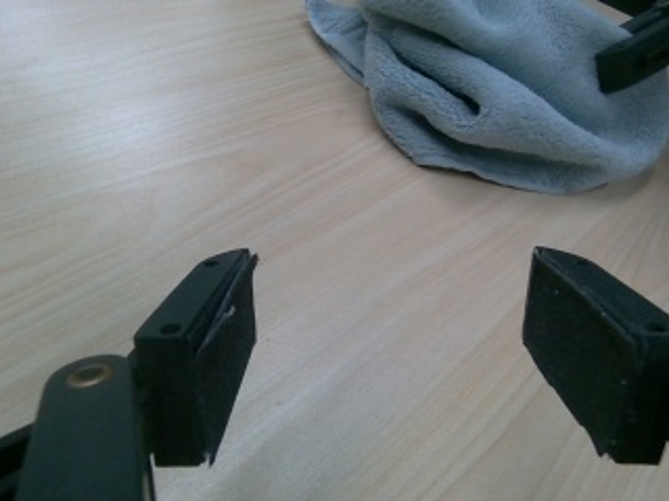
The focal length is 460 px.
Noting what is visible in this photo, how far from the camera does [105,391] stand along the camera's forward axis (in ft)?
0.208

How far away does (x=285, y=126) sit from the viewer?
0.859 ft

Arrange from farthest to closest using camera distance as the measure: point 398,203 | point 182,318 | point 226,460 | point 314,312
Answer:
point 398,203
point 314,312
point 226,460
point 182,318

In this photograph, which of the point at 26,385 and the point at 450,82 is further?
the point at 450,82

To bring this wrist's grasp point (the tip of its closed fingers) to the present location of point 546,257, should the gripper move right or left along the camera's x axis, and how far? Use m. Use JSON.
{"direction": "right", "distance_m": 0.032}

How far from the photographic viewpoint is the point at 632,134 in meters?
0.260

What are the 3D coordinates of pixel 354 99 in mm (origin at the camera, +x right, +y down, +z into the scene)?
(13, -98, 293)

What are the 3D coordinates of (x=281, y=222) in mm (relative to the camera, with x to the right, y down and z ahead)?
(-25, -13, 213)

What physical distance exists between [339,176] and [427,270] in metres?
0.071

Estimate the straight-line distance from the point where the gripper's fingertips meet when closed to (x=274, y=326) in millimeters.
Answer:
76

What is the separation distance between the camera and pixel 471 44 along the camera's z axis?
0.240 meters

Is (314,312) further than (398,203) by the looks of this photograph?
No

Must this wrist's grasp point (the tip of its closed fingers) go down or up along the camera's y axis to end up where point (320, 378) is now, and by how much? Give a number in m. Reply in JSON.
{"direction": "down", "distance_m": 0.039}

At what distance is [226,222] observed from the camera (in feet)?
0.681

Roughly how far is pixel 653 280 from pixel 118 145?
281 millimetres

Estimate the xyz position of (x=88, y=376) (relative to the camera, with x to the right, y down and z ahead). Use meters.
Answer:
(-0.036, 0.019, 0.068)

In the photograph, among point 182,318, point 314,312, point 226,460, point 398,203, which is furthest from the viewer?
point 398,203

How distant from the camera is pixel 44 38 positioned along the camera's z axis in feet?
0.918

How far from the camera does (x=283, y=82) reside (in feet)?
0.957

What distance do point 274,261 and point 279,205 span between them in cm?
3.5

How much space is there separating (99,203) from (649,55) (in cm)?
28.1

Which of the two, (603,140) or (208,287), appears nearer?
(208,287)

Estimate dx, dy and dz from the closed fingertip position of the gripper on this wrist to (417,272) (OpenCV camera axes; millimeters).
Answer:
(25, 2, 93)

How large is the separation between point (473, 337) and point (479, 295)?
0.024m

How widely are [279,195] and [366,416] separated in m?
0.114

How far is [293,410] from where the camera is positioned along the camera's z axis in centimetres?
15.7

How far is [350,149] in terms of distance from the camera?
25.7 cm
